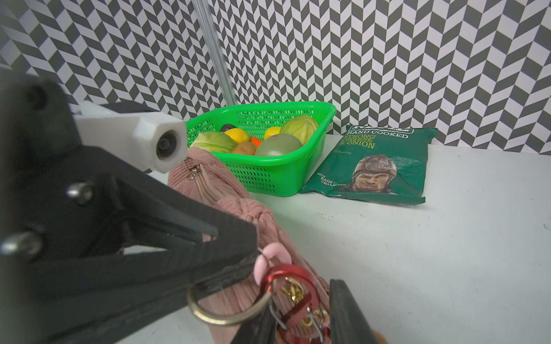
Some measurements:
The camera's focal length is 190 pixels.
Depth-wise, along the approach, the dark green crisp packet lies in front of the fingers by 9 in.
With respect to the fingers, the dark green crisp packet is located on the right.
